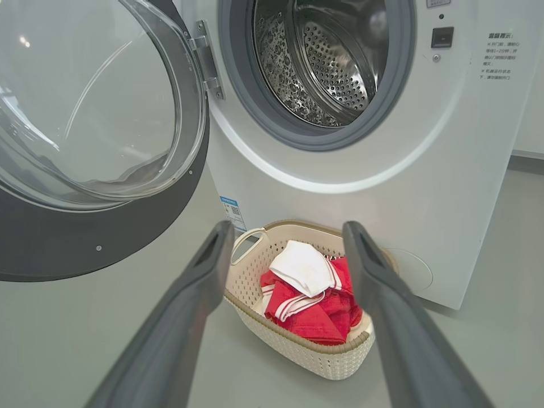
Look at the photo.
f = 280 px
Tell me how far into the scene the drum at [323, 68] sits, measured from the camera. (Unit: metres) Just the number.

0.819

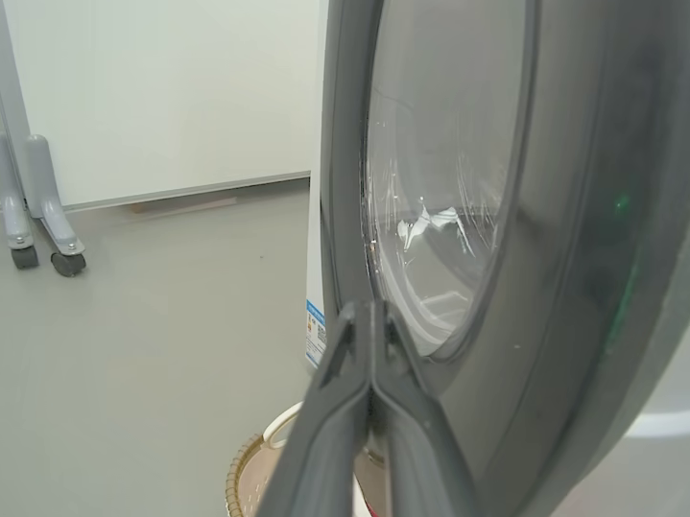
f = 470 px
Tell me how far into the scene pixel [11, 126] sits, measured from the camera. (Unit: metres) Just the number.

0.916

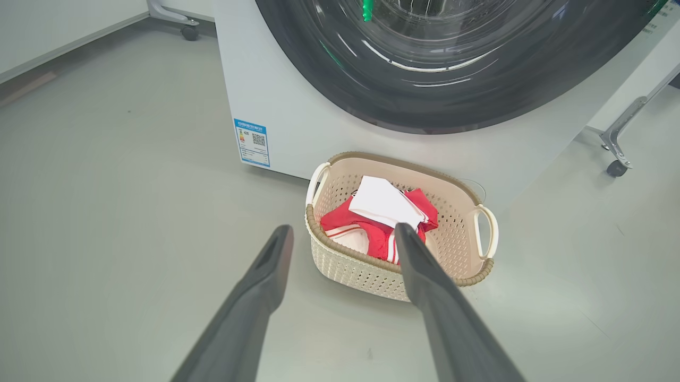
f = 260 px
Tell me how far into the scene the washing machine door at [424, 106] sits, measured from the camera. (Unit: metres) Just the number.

0.390

